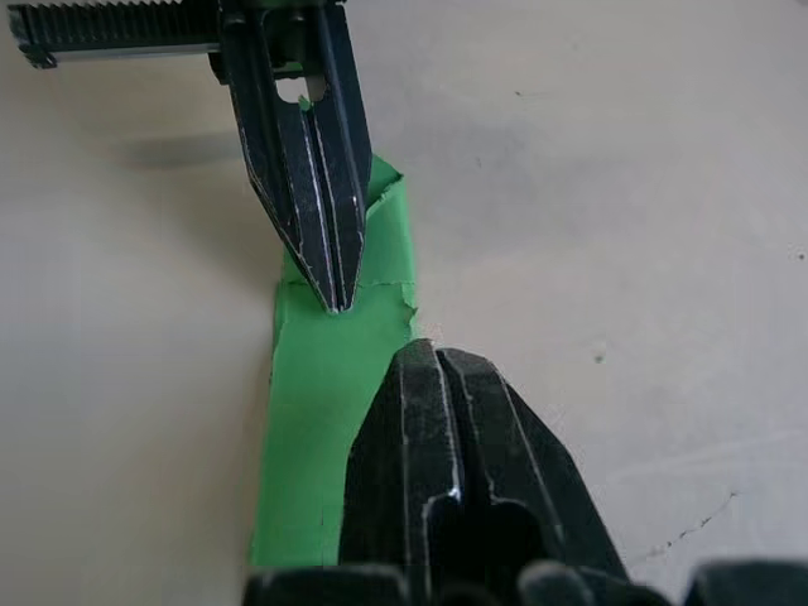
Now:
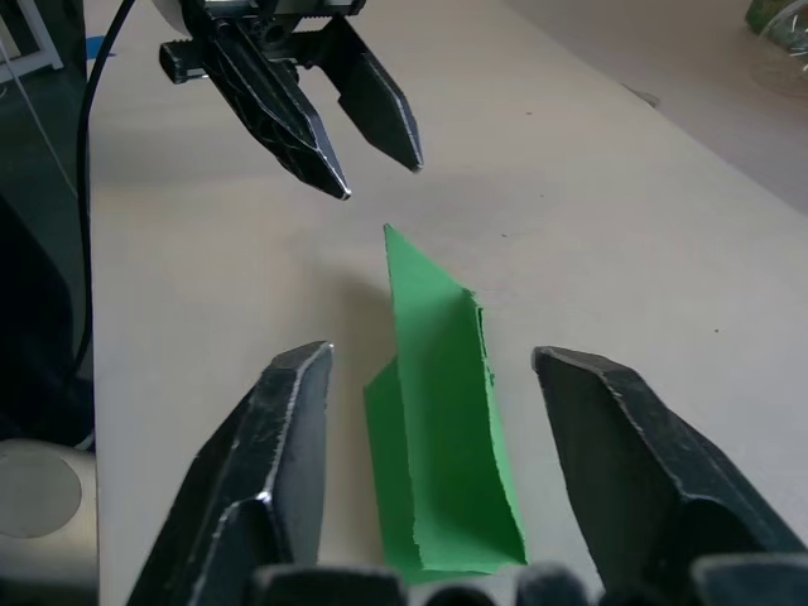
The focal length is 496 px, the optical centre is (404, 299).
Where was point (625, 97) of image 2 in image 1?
out of view
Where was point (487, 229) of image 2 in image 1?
[509, 92]
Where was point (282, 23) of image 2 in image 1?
moved
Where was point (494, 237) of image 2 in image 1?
[516, 105]
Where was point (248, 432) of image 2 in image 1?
on the gripper
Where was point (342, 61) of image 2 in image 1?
moved
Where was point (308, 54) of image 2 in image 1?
moved
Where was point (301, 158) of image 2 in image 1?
moved
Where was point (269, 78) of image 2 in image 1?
moved
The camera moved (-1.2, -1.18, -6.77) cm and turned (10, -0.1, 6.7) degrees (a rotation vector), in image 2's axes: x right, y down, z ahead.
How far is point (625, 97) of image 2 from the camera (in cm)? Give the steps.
In image 1: out of view, so can't triangulate
Estimated depth ~ 37.5 cm
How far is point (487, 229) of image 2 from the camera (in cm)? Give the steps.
In image 1: (509, 92)
Lens distortion: small
With the camera's turn undone = (509, 92) rotated by (-10, 0.1, -6.7) degrees = (485, 177)
Shift in y = 177 - 229 = -52 px
Pixels from centre = 177 - 299 = -122 px
Depth = (focal length * move down - pixels from centre * move ahead) / shift = (496 * (-1.18) - (-122) * (-6.77)) / (-52) = (-585.28 - 825.94) / (-52) = -1411.22 / (-52) = 27.1 cm
